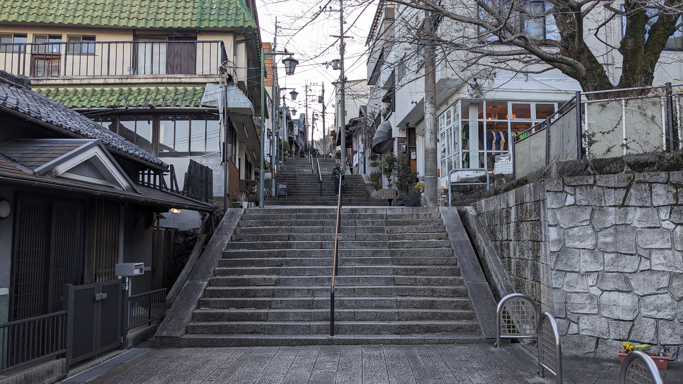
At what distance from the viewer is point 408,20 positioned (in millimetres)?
9992

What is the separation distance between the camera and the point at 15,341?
512 centimetres

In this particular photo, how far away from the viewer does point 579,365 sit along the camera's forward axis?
6207mm

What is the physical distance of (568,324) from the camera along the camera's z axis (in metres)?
6.68

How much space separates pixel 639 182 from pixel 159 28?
13.2 m

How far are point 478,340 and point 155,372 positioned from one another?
4723 mm

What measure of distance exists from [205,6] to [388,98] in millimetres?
11355

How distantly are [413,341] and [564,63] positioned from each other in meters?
5.37

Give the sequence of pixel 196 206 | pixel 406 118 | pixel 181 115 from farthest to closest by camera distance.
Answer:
pixel 406 118
pixel 181 115
pixel 196 206

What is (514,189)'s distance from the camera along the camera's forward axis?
8.32 meters

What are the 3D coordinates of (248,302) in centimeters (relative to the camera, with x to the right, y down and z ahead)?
(-166, 198, 850)

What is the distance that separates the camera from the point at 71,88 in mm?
13727

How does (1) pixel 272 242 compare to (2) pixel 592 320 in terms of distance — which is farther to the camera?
(1) pixel 272 242

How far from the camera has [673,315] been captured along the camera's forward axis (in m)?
6.29

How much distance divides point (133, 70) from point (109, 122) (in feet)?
5.56

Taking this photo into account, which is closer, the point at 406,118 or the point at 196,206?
the point at 196,206

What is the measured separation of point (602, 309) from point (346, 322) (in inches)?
149

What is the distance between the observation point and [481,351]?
7023 mm

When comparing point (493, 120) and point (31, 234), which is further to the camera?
point (493, 120)

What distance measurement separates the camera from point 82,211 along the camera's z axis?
763 cm

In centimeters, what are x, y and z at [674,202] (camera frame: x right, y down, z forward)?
(443, 14, 634)

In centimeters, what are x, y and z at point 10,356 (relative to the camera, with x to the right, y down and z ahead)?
(-350, 175, 505)

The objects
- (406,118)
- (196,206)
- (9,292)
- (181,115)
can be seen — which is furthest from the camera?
(406,118)
